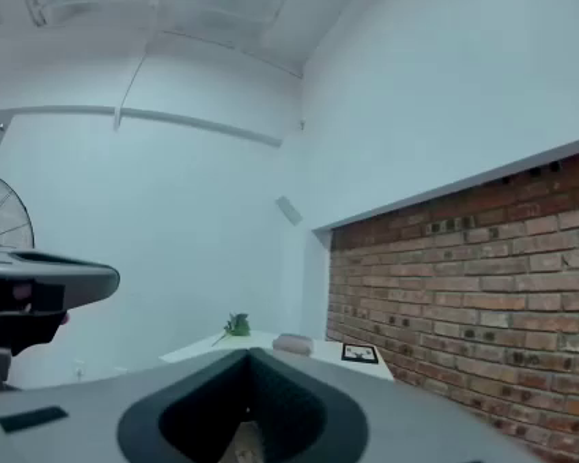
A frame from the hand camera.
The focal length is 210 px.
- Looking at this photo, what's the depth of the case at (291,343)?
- ~78.6 centimeters
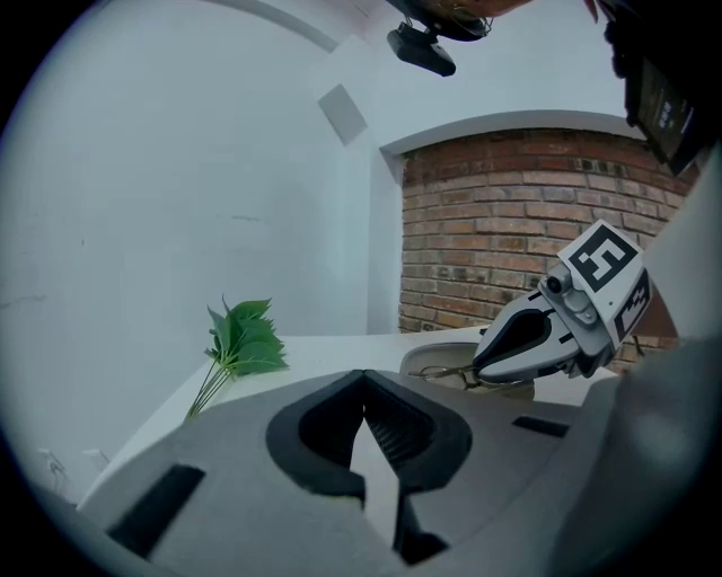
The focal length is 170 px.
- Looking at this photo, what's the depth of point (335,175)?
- ~62.1 centimeters
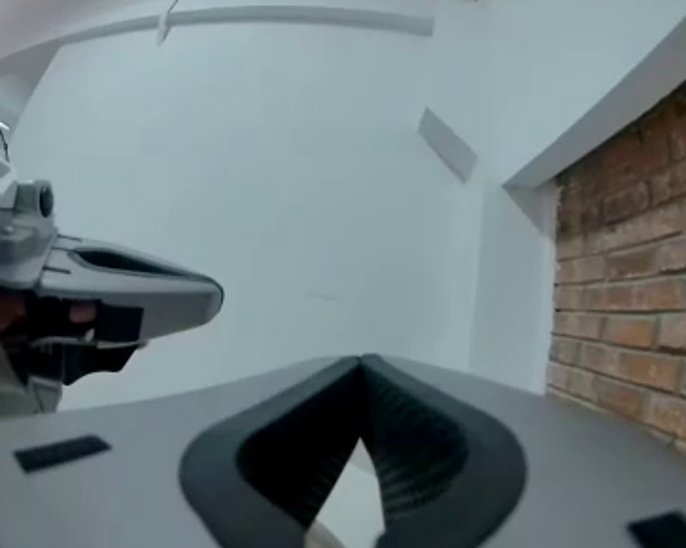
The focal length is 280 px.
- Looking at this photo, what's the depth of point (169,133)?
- ~89.8 centimeters
